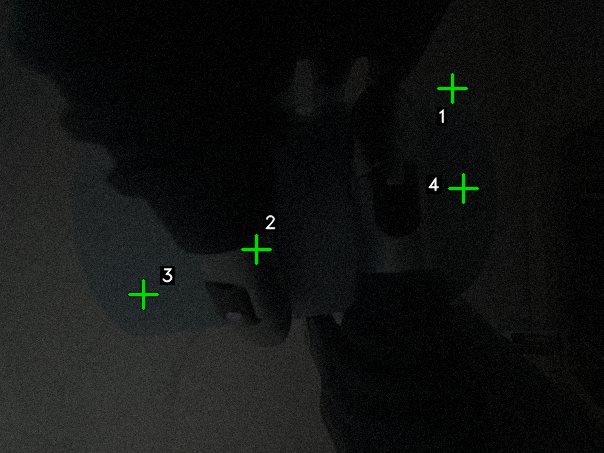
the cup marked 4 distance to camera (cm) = 9.3
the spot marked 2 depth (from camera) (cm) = 6.6
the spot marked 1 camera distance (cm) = 54.0
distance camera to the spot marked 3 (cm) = 9.2
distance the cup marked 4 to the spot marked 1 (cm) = 57.4
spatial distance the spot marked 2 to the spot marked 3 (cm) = 5.0
